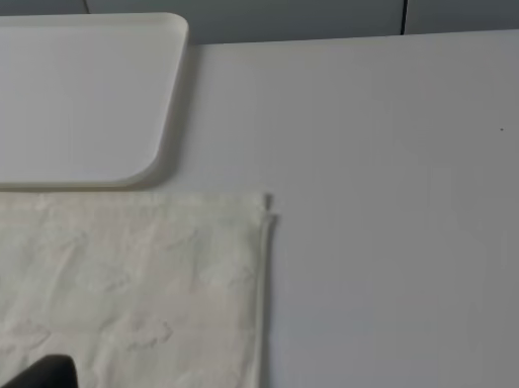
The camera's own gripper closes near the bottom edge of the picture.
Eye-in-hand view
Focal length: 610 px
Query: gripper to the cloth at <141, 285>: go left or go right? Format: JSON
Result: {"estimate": "left"}
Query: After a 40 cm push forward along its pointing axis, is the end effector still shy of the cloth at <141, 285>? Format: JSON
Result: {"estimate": false}
